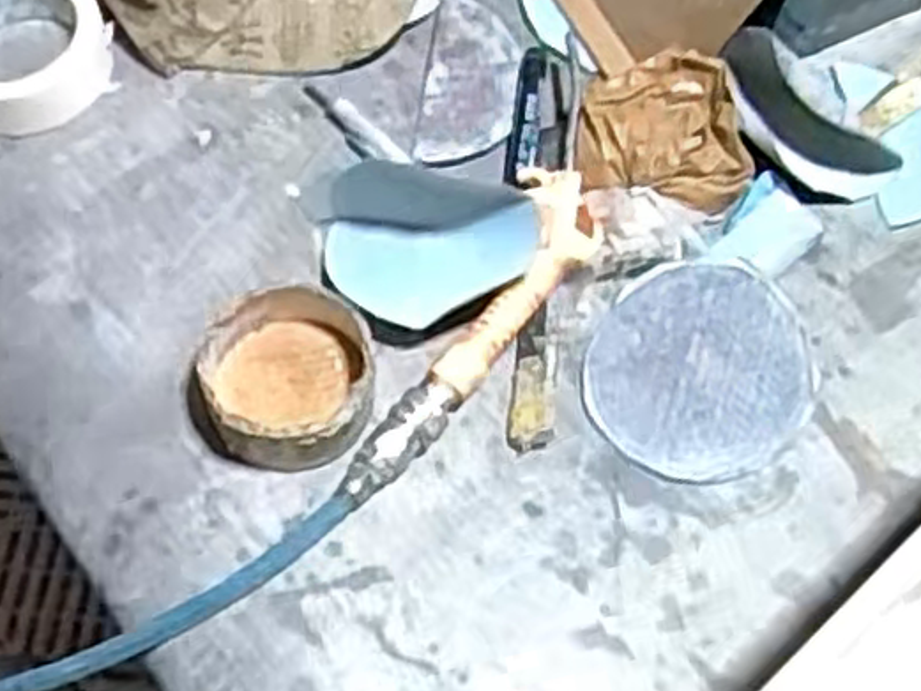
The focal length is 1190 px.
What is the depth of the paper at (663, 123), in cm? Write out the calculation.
Endpoints: (574, 159), (753, 160)
Real size ≈ 9.6 cm
Apparent size = √((753 - 574)² + (160 - 159)²) = 179 px
Depth = focal length · real size / apparent size = 1190 · 9.6 / 179 = 63.8 cm
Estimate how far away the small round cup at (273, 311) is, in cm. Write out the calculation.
Endpoints: (287, 285), (286, 473)
Real size ≈ 9.1 cm
Apparent size = √((287 - 286)² + (473 - 285)²) = 188 px
Depth = focal length · real size / apparent size = 1190 · 9.1 / 188 = 57.6 cm
